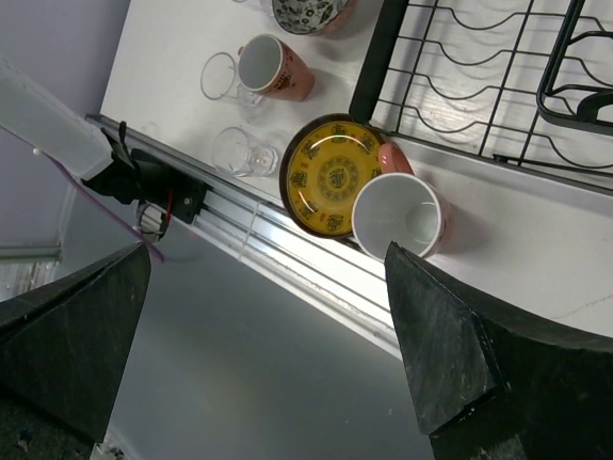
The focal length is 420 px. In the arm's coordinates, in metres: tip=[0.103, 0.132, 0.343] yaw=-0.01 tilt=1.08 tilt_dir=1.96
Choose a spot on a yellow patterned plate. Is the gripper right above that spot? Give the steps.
Yellow patterned plate: at (329, 161)
Where the gripper would land: (478, 241)
Error right in the image ≈ -0.167 m
Error up in the image ≈ 0.097 m
Image right, in the arm's axes = (cos(yaw), sin(yaw)) = (cos(-0.01), sin(-0.01)) = (1.000, -0.010)
Image up, in the arm's axes = (-sin(yaw), cos(yaw)) = (0.010, 1.000)
Move = error right × image right + error up × image up = -0.167 × (1.000, -0.010) + 0.097 × (0.010, 1.000) = (-0.166, 0.099) m
New position = tip + move = (0.103, 0.132) + (-0.166, 0.099) = (-0.063, 0.231) m
Length of the move = √((-0.166)² + 0.099²) = 0.193 m
Lined up (within 0.02 m)? 0.193 ≥ 0.02, so no
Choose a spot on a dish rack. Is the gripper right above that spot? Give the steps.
Dish rack: at (488, 64)
Where the gripper would land: (478, 241)
Error right in the image ≈ 0.020 m
Error up in the image ≈ 0.172 m
Image right, in the arm's axes = (cos(yaw), sin(yaw)) = (cos(-0.01), sin(-0.01)) = (1.000, -0.010)
Image up, in the arm's axes = (-sin(yaw), cos(yaw)) = (0.010, 1.000)
Move = error right × image right + error up × image up = 0.020 × (1.000, -0.010) + 0.172 × (0.010, 1.000) = (0.022, 0.172) m
New position = tip + move = (0.103, 0.132) + (0.022, 0.172) = (0.125, 0.304) m
Length of the move = √(0.022² + 0.172²) = 0.173 m
Lined up (within 0.02 m)? 0.173 ≥ 0.02, so no
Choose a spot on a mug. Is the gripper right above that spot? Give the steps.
Mug: at (273, 70)
Where the gripper would land: (478, 241)
Error right in the image ≈ -0.197 m
Error up in the image ≈ 0.197 m
Image right, in the arm's axes = (cos(yaw), sin(yaw)) = (cos(-0.01), sin(-0.01)) = (1.000, -0.010)
Image up, in the arm's axes = (-sin(yaw), cos(yaw)) = (0.010, 1.000)
Move = error right × image right + error up × image up = -0.197 × (1.000, -0.010) + 0.197 × (0.010, 1.000) = (-0.195, 0.199) m
New position = tip + move = (0.103, 0.132) + (-0.195, 0.199) = (-0.092, 0.331) m
Length of the move = √((-0.195)² + 0.199²) = 0.279 m
Lined up (within 0.02 m)? 0.279 ≥ 0.02, so no
